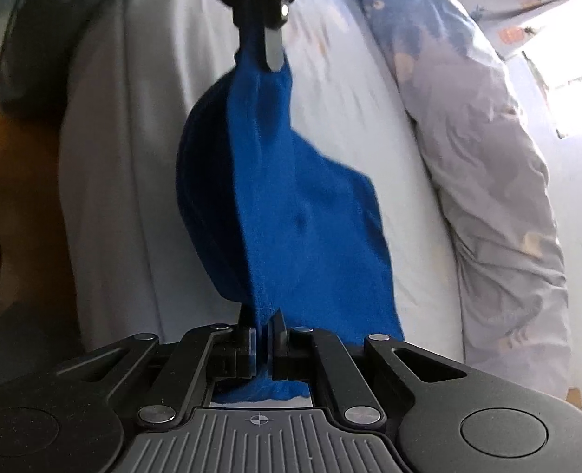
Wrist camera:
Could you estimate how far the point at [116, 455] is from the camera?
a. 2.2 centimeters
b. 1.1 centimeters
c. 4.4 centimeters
c. 4.4 centimeters
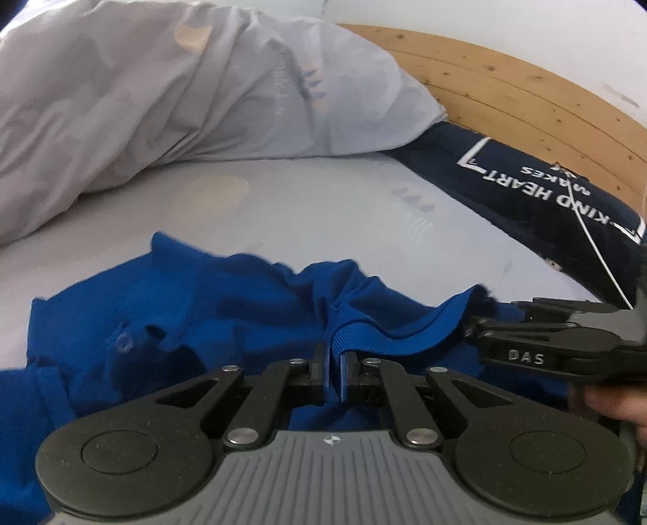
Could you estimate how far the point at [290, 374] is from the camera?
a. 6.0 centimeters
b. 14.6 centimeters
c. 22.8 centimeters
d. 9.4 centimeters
d. 9.4 centimeters
